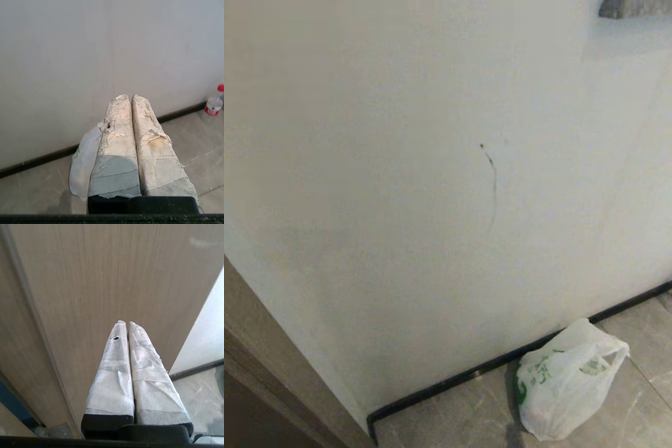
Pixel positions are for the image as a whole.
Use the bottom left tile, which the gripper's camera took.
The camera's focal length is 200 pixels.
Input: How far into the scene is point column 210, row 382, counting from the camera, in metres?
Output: ~0.883 m.
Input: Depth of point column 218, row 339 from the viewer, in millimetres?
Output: ~737 mm.
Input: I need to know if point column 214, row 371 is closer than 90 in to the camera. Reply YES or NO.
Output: YES.
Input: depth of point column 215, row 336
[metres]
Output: ~0.711 m.
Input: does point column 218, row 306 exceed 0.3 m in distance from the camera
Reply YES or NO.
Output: YES.
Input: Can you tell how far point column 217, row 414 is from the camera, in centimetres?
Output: ~79.1 cm.
